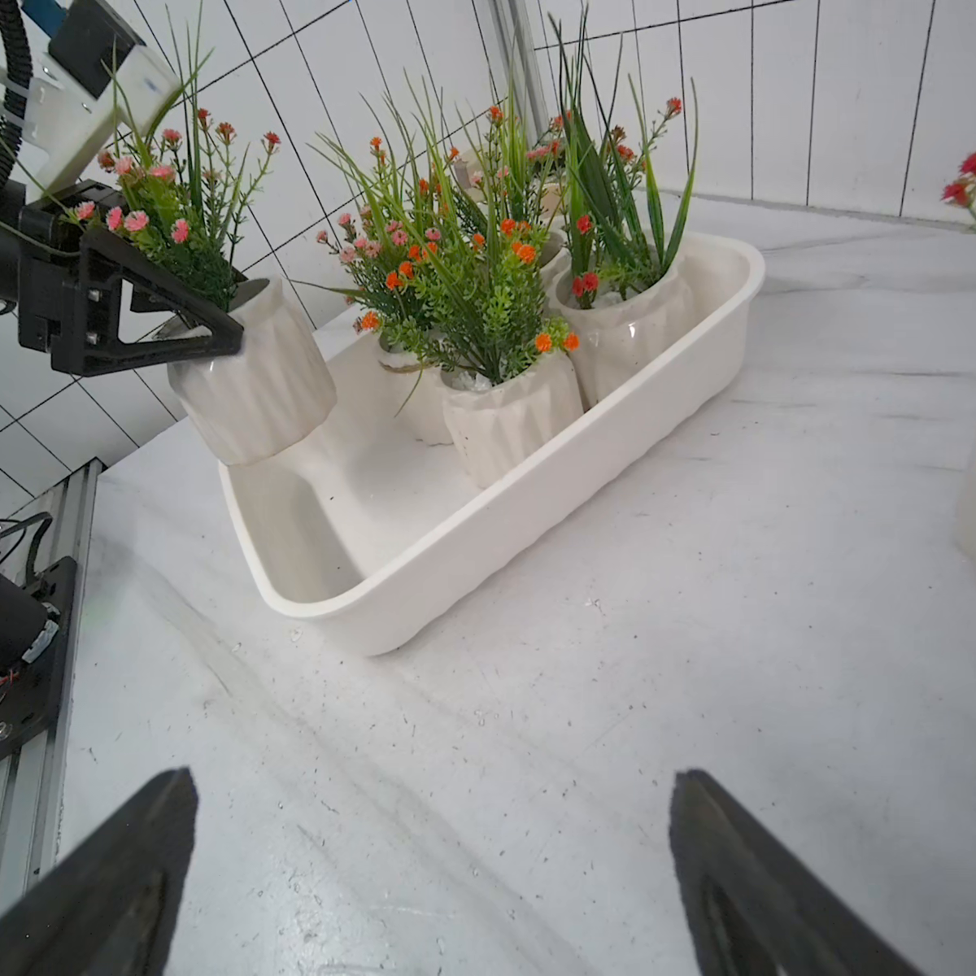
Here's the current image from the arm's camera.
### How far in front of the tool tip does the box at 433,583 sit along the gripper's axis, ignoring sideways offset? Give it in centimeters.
17.8 cm

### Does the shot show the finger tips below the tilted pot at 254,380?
yes

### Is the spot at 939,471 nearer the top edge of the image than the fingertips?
yes

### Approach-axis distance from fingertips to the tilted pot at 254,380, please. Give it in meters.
0.242 m

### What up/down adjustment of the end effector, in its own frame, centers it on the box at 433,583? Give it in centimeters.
8.6 cm down

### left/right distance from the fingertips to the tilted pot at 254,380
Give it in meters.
0.103 m left

